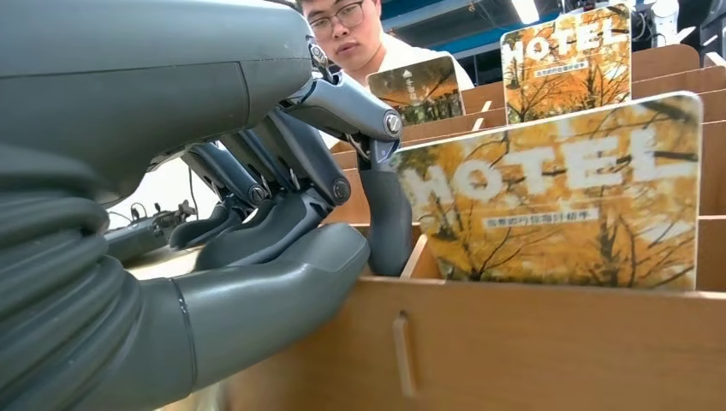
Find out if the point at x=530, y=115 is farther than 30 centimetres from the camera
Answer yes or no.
No
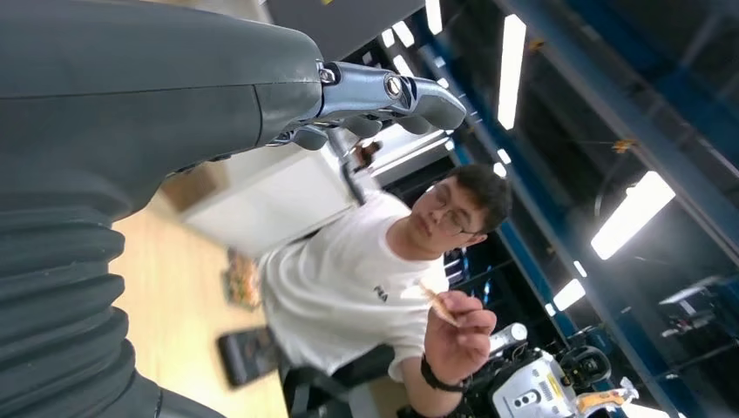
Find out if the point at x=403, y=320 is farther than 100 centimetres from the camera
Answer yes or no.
No
